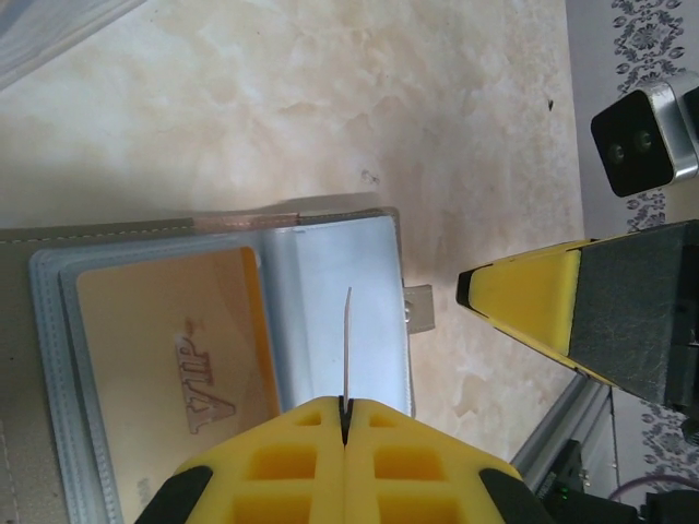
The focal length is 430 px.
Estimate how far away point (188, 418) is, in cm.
12.4
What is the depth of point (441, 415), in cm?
25.3
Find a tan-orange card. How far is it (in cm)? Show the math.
Pixel: (176, 330)
Endpoints: (98, 398), (271, 370)
Size in the image = √((271 − 98)² + (398 − 370)²) = 175 px
True size ≈ 5.2 cm
Distance = focal length × true size ÷ size in the image = 430 × 5.2 ÷ 175 = 12.8 cm
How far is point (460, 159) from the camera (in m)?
0.28
